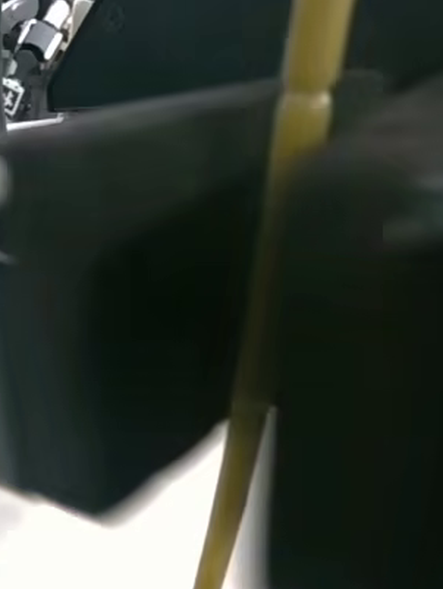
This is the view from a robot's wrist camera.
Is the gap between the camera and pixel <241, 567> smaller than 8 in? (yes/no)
no
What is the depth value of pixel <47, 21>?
approx. 2033 mm
